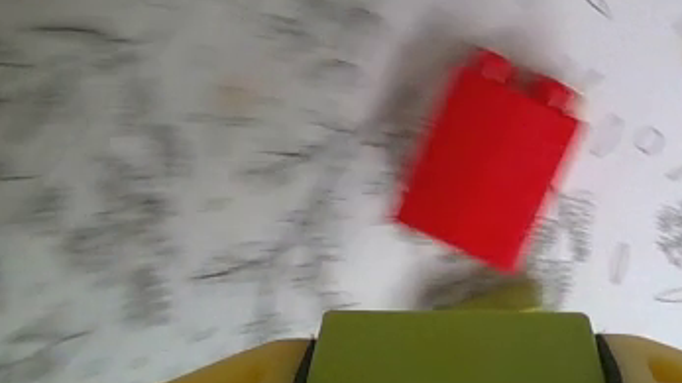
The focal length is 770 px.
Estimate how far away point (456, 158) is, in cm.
16.9
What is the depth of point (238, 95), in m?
0.20
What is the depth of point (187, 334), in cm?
21.2
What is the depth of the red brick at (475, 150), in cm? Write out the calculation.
Physical span ≈ 3.1 cm
Opposite edges: (426, 127), (554, 188)
Span in pixels = √((554 − 426)² + (188 − 127)²) = 142 px
Distance = focal length × physical span / span in pixels = 770 × 3.1 / 142 = 16.8 cm
